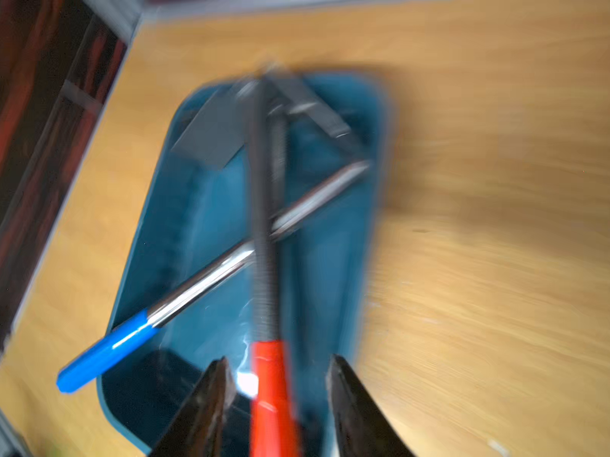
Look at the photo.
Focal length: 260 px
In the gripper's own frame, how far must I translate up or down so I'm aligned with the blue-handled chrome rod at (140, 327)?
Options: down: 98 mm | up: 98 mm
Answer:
down: 98 mm
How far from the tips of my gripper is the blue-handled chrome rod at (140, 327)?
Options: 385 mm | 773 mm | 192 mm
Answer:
192 mm
